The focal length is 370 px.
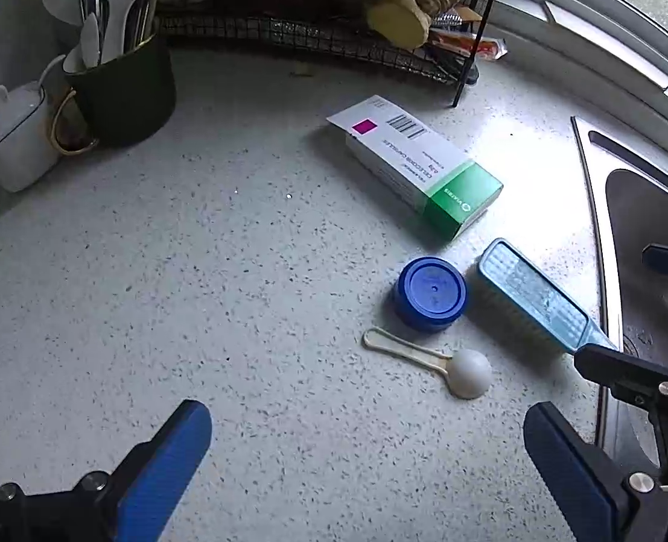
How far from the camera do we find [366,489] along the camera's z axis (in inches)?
7.04

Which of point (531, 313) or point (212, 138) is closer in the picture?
point (531, 313)

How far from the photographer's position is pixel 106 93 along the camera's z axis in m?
0.220

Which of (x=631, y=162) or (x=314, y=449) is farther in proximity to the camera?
(x=631, y=162)

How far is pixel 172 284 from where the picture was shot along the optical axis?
0.225 metres

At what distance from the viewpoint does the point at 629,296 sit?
1.529ft

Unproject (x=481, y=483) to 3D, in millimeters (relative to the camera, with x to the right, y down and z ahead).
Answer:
(87, 127, 181)

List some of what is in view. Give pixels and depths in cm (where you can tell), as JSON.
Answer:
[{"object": "white-and-green medicine box", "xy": [420, 170], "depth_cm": 24.5}, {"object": "light-blue scrubbing brush", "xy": [537, 297], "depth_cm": 21.0}, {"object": "small white plastic spoon", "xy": [438, 357], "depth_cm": 21.4}, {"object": "white pot", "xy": [19, 137]}, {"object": "dark utensil cup", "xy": [124, 83], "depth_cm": 22.2}, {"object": "blue round lid", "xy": [430, 294], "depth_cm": 21.3}]

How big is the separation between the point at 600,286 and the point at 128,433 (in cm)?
36.3

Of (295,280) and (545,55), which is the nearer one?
(295,280)

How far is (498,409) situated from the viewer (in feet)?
0.663

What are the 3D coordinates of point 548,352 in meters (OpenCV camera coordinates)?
(0.148, 0.055, 0.221)

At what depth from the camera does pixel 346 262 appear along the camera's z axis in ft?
0.786

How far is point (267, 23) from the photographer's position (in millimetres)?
295

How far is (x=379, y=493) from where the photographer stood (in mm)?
178

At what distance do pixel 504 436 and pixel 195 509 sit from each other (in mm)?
191

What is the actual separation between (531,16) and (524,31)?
0.95 inches

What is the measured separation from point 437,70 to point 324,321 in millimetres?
252
